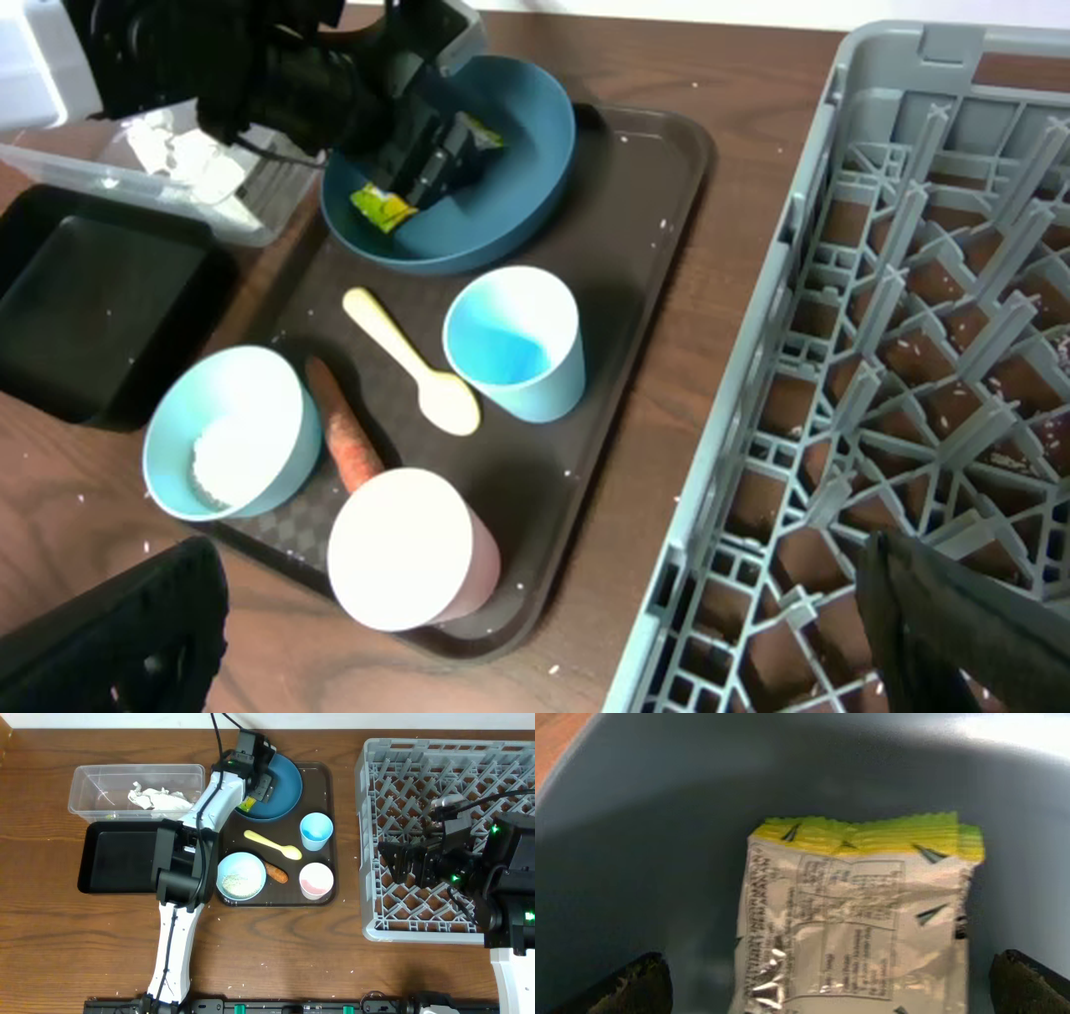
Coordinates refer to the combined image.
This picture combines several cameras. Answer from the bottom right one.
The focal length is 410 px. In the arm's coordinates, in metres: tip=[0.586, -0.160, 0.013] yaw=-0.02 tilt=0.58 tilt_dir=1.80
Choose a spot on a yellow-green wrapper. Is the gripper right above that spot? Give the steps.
Yellow-green wrapper: at (855, 931)
Where the gripper would land: (824, 973)
Error right in the picture ≈ 0.008 m
Error up in the picture ≈ 0.011 m
Picture right, in the arm's axes = (cos(yaw), sin(yaw)) = (cos(-0.02), sin(-0.02)) = (1.000, -0.020)
Picture up, in the arm's axes = (-sin(yaw), cos(yaw)) = (0.020, 1.000)
Move = error right × picture right + error up × picture up = 0.008 × (1.000, -0.020) + 0.011 × (0.020, 1.000) = (0.008, 0.011) m
New position = tip + move = (0.586, -0.160) + (0.008, 0.011) = (0.594, -0.149) m
Length of the move = √(0.008² + 0.011²) = 0.014 m
Lined up (within 0.02 m)? 0.014 < 0.02, so yes
